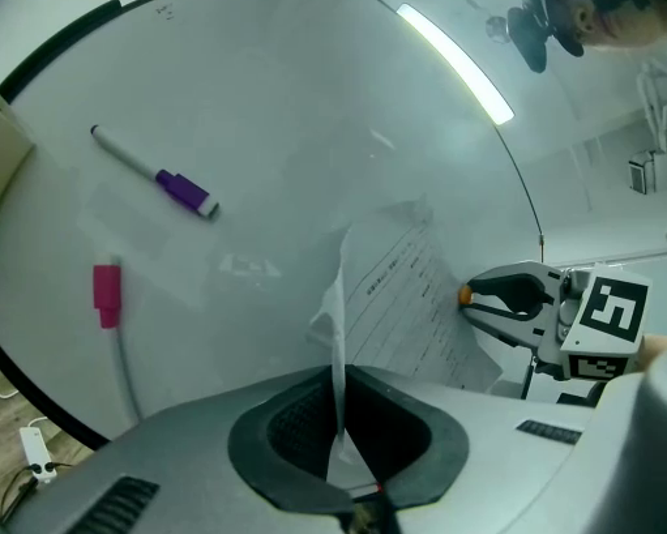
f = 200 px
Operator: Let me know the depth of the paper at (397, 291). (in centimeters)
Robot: 16.8 centimeters
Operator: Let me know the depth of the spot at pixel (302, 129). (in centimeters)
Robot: 14.7 centimeters
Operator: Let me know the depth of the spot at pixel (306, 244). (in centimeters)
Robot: 14.1 centimeters
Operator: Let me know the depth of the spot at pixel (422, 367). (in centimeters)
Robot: 17.7 centimeters
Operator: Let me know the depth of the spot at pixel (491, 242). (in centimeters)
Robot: 29.4 centimeters
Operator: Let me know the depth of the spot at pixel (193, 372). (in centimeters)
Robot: 10.2 centimeters
